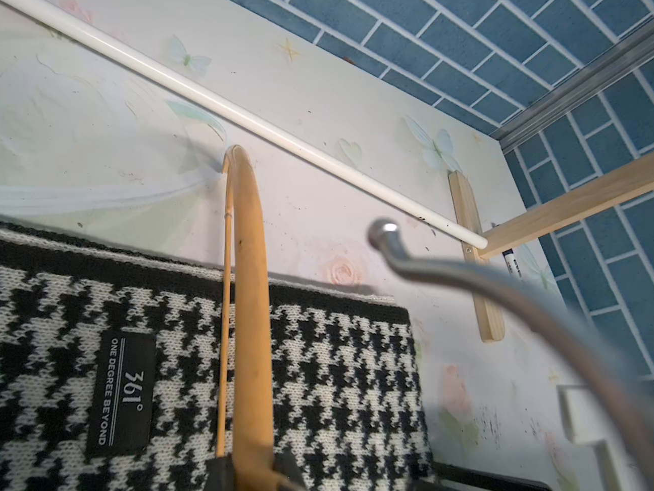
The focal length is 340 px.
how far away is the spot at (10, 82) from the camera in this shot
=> 190 mm
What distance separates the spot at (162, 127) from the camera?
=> 252 mm
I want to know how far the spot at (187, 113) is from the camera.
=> 274 mm
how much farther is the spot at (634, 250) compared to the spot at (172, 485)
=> 438 mm
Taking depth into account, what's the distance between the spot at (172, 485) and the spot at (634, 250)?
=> 668 mm
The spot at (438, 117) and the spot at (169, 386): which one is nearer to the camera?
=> the spot at (169, 386)
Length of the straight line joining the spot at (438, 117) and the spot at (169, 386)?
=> 557 mm
